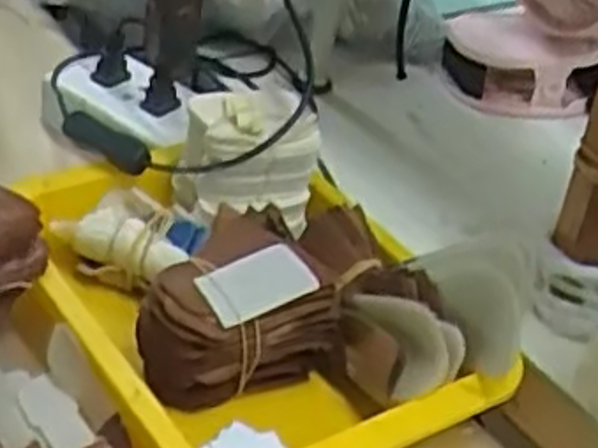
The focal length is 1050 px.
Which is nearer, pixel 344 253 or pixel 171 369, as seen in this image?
pixel 171 369

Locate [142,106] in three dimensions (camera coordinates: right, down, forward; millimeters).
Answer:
(-104, -78, 685)

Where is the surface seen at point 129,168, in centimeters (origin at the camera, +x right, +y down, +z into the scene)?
(-10.0, -3.3, 61.1)

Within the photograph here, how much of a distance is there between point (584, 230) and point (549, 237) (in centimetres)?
2.7

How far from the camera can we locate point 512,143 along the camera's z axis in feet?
2.366

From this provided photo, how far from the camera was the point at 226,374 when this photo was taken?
513 mm

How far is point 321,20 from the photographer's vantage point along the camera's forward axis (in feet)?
2.464

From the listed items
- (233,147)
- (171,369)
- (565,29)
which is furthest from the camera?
(565,29)

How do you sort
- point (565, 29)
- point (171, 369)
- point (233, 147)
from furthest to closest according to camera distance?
point (565, 29)
point (233, 147)
point (171, 369)

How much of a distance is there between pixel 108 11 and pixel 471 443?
453mm

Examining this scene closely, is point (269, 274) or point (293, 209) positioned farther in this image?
point (293, 209)

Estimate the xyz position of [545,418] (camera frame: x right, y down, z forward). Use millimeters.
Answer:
(121, 96, 532)

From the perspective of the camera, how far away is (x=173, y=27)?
2.381 ft

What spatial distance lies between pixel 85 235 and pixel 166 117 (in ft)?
0.403

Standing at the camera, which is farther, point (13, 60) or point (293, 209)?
point (13, 60)

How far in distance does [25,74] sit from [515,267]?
0.477 m

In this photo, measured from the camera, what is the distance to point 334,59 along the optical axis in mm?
767

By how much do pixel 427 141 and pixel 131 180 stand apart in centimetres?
20.5

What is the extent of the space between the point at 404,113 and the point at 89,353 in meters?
0.319

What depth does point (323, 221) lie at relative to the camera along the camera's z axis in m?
0.616

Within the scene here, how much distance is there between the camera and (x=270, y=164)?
0.596 meters

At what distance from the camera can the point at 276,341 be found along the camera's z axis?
51.7 centimetres

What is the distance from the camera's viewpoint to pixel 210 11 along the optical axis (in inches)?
28.86
